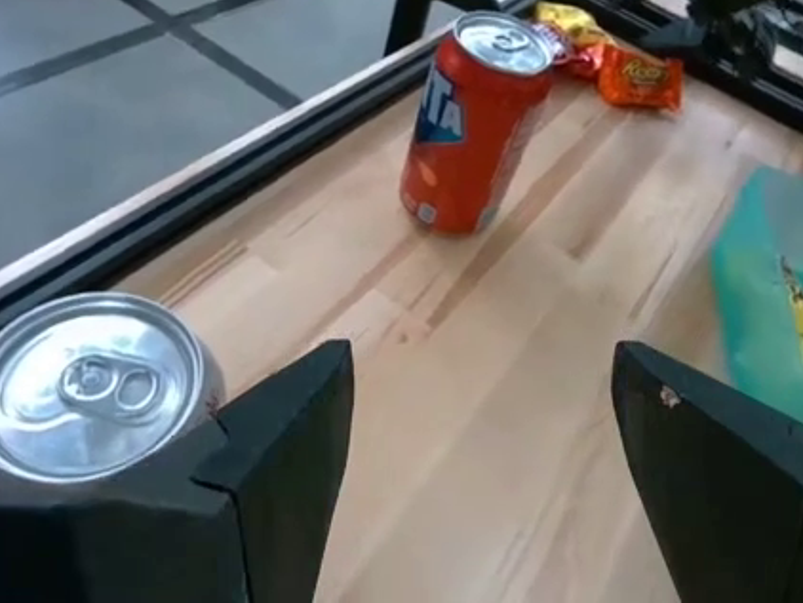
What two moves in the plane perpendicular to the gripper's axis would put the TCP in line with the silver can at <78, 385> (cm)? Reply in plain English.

It's 9.9 centimeters to the left and 2.5 centimeters down.

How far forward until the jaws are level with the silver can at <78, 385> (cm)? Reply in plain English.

About 3.6 centimeters.

